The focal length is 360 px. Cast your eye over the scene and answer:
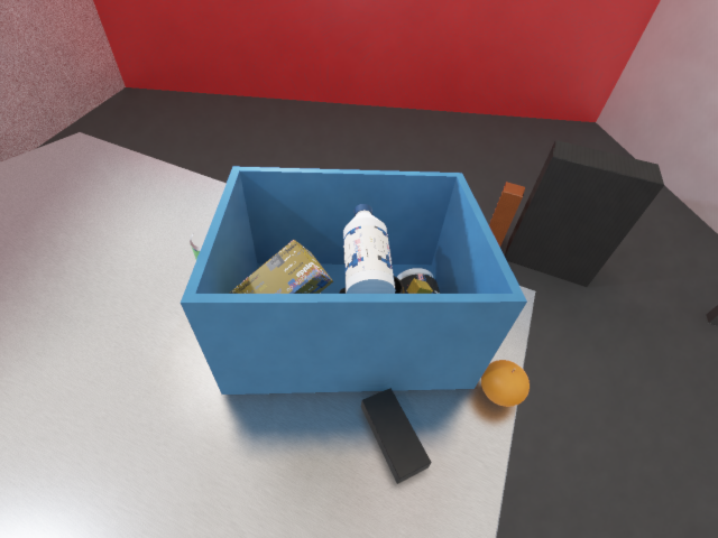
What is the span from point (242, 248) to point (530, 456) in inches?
51.86

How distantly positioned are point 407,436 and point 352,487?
9.7 centimetres

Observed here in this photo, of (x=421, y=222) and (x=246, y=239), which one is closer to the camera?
(x=246, y=239)

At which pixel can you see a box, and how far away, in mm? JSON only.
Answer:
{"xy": [395, 435], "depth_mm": 498}

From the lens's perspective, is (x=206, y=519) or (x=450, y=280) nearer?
(x=206, y=519)

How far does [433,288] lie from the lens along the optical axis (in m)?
0.62

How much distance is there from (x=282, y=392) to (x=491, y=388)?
320mm

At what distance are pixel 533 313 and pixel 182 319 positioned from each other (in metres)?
1.70

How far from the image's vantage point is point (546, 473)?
50.63 inches

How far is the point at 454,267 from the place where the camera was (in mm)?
635

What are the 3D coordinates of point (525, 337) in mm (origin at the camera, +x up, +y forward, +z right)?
(-128, 661, 310)

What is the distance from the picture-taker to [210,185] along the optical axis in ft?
3.13

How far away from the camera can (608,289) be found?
1.98 meters

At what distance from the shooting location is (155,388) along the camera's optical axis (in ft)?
1.80

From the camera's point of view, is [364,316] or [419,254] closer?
[364,316]

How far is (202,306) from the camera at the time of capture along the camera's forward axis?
15.70 inches

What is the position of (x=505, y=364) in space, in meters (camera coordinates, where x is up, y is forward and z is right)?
(-0.147, 0.546, 0.224)

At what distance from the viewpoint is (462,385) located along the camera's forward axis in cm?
56.8

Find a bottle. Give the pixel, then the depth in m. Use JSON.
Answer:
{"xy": [367, 254], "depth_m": 0.490}
